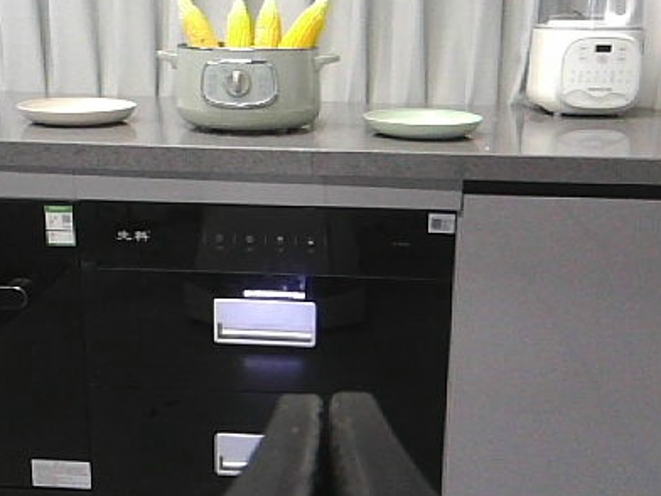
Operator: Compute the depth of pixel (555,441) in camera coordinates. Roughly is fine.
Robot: approximately 53 in
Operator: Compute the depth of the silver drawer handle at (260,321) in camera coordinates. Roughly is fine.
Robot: approximately 52 in
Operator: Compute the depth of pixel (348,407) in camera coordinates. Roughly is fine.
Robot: approximately 4 in
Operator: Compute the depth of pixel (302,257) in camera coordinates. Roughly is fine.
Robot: approximately 51 in
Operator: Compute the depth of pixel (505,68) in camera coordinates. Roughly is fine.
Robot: approximately 71 in
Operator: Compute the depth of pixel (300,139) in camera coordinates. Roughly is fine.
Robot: approximately 52 in
